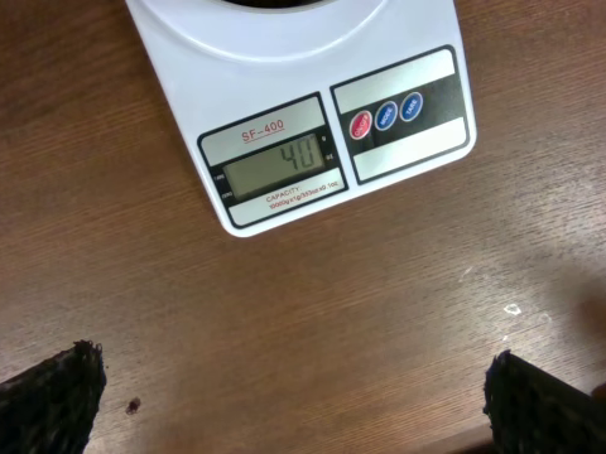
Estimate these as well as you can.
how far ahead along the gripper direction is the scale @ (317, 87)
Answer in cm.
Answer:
14.9 centimetres.
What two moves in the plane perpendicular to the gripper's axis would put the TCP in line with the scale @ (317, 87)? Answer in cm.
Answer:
Right: 0.8 centimetres, up: 4.4 centimetres.
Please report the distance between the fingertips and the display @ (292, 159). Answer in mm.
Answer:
145 millimetres.
